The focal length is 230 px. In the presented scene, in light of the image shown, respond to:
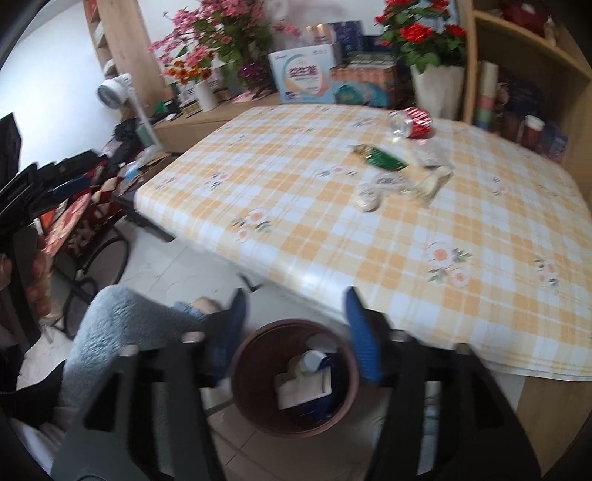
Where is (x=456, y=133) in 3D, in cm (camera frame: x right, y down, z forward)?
(40.1, -26.2, 42.5)

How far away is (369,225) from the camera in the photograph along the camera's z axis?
29.5cm

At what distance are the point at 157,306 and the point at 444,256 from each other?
50.1 cm

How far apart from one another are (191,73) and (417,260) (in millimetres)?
1397

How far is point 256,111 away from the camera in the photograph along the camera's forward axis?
0.745 metres

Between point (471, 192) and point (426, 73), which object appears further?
point (426, 73)

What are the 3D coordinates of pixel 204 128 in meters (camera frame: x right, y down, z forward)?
(-0.509, -0.595, 1.080)

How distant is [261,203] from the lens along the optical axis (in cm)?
37.0

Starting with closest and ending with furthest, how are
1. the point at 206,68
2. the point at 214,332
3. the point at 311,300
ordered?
the point at 214,332 → the point at 311,300 → the point at 206,68

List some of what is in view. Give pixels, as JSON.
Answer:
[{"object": "brown waste bin", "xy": [294, 377]}]

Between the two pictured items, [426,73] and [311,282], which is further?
[426,73]

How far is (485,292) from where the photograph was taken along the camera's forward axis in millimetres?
193

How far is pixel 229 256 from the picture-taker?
32.6 cm

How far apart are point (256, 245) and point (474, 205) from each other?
343 millimetres

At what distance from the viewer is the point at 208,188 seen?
0.441 m

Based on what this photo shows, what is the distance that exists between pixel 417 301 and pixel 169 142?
5.872 feet

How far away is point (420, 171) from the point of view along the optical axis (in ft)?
1.146

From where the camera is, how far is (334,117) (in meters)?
0.564
